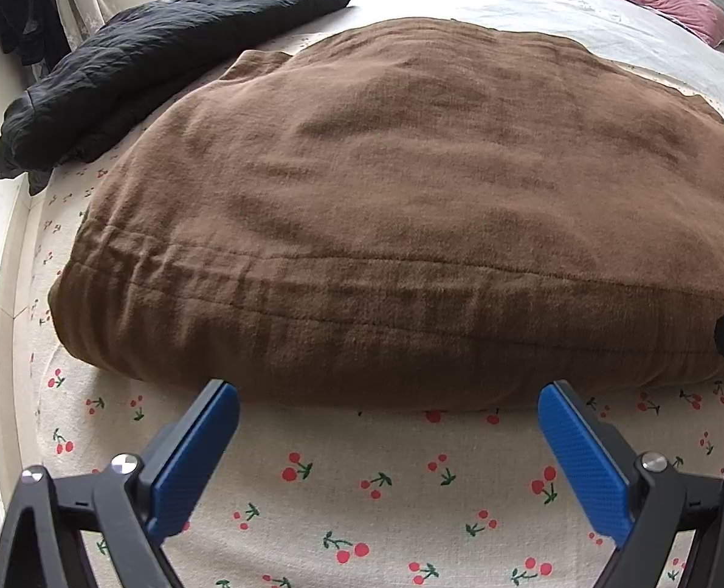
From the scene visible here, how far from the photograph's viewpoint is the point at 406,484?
5.49 inches

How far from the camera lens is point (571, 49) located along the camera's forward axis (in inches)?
10.34

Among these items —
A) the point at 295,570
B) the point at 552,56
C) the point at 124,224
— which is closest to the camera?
the point at 295,570

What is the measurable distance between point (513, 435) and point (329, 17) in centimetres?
68.5

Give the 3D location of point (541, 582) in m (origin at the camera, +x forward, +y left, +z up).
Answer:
(0.104, -0.070, -0.118)

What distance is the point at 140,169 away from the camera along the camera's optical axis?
188 millimetres

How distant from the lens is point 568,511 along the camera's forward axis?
4.76 inches

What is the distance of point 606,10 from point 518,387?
1.125m

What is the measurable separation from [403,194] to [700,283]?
6.27 inches

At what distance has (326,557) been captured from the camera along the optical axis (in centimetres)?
12.3

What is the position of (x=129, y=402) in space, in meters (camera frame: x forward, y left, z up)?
(0.169, 0.127, -0.059)

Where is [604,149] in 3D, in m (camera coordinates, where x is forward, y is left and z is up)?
(0.196, -0.159, 0.096)

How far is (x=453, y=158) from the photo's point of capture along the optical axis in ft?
0.612

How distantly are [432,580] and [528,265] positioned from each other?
135 mm

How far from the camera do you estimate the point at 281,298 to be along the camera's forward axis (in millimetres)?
148

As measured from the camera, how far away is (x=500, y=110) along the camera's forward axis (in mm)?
214

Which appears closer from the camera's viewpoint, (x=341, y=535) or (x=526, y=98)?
(x=341, y=535)

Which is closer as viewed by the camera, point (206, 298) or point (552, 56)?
point (206, 298)

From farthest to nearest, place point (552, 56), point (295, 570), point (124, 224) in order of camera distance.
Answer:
point (552, 56), point (124, 224), point (295, 570)

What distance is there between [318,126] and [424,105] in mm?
69

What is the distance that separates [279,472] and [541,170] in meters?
0.203

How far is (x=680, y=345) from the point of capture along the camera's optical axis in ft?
0.409

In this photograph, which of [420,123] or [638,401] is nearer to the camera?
[638,401]
